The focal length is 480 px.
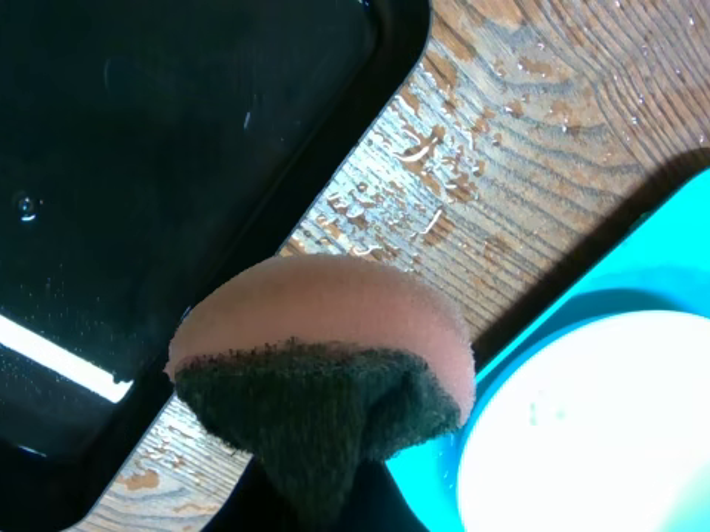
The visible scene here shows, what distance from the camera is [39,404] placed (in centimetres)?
21.2

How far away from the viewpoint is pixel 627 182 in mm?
256

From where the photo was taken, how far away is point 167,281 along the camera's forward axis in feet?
0.684

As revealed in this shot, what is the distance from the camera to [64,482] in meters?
0.216

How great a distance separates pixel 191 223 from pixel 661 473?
33.6 cm

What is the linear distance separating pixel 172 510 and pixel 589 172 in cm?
28.3

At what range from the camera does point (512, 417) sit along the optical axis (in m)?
0.279

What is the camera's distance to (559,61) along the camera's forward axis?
0.737 ft

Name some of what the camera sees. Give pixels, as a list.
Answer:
- pink sponge [321, 333]

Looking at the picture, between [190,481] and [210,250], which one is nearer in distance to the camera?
[210,250]

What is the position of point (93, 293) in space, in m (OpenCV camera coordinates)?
(-0.115, 0.012, 0.202)

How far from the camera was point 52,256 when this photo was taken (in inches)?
7.57

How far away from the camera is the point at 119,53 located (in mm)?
174

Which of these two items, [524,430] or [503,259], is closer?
[503,259]

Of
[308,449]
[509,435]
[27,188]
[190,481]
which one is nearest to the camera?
[308,449]

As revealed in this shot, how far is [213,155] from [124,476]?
173 mm

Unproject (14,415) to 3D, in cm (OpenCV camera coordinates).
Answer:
(-16.0, 7.0, 21.0)

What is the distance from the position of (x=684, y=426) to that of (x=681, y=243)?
0.124m
